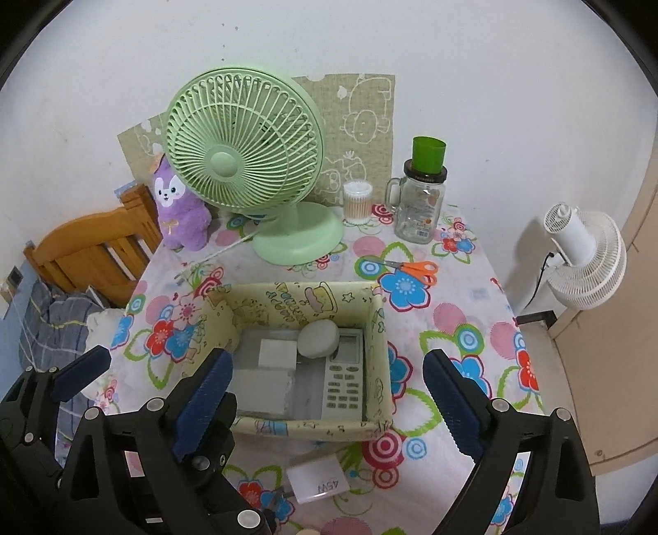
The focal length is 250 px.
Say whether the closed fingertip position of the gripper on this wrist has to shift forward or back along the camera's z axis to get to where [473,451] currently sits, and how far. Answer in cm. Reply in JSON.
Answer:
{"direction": "back", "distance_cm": 7.1}

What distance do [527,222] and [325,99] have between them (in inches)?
24.88

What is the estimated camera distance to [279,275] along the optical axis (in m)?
0.415

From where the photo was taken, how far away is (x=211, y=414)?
0.273 ft

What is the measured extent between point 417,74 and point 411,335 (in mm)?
444

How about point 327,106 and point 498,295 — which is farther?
point 327,106

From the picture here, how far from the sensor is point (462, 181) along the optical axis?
0.485 meters

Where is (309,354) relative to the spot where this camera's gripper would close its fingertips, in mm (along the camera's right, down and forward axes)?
(-21, 47, 152)

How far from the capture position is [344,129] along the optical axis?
41.3cm

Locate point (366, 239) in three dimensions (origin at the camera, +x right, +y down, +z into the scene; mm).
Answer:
(72, -77, 454)

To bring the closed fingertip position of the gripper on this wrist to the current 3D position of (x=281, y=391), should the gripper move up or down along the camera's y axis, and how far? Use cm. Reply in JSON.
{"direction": "down", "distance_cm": 8.2}

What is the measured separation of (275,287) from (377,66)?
406 mm

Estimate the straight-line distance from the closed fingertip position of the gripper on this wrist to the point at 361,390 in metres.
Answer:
0.157

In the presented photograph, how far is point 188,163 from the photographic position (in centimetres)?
25.5

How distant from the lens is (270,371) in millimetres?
269

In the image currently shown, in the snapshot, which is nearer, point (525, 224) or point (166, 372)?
point (166, 372)

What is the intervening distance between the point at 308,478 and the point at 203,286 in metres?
0.350

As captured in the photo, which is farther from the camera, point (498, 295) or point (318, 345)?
point (498, 295)

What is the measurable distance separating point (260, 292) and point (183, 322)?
0.192 meters

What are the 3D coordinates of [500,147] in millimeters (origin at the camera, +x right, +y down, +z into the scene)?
(383, -298, 405)

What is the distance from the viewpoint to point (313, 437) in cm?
17.8

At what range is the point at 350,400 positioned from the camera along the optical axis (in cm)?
25.0

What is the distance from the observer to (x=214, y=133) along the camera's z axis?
0.216m

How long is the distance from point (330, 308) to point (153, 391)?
0.294 meters

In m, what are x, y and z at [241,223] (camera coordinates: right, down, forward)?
(-0.189, -0.129, 0.524)

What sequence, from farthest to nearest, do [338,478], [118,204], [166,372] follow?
[118,204] → [166,372] → [338,478]

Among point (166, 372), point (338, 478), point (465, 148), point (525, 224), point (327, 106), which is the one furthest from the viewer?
point (525, 224)
